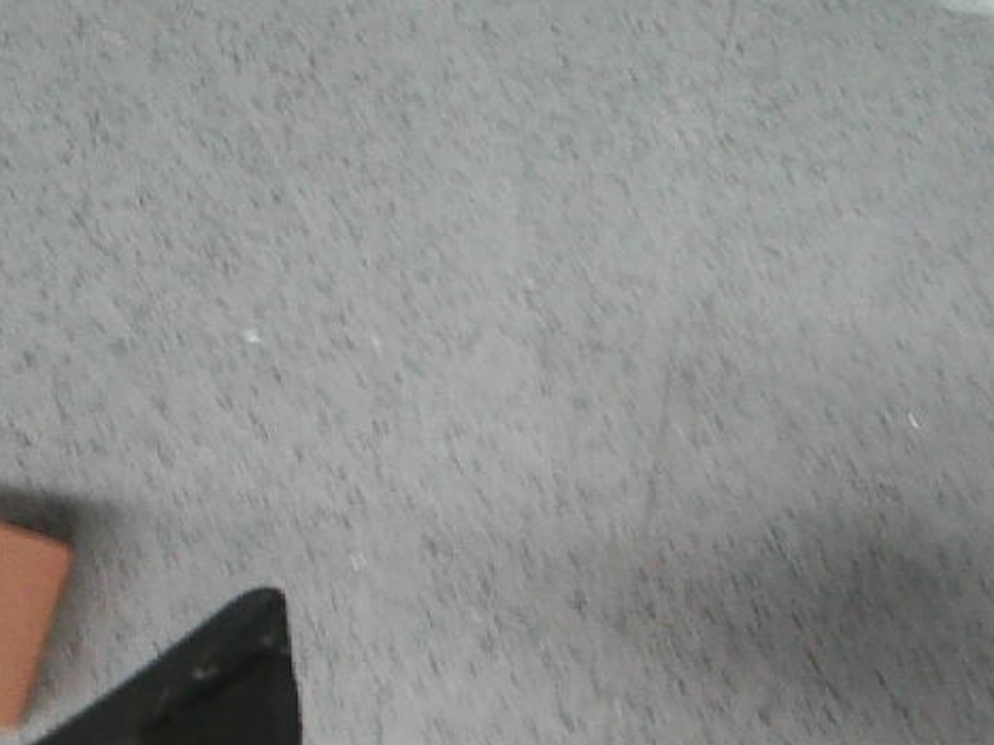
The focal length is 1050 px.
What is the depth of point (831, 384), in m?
0.388
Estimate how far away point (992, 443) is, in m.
0.383
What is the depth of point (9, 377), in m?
0.372
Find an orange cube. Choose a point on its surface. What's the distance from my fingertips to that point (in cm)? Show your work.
Where the fingertips would meet: pixel (658, 652), depth ≈ 11.7 cm
Orange cube: pixel (11, 569), depth ≈ 31.8 cm
Forward = object depth − fingertip depth = 31.8 − 11.7 = 20.1 cm
Right of the fingertips ≈ -18.9 cm
Down from the fingertips ≈ 3.0 cm
Total distance = √(forward² + right² + down²) = √(20.1² + (-18.9)² + 3.0²) = 27.8 cm
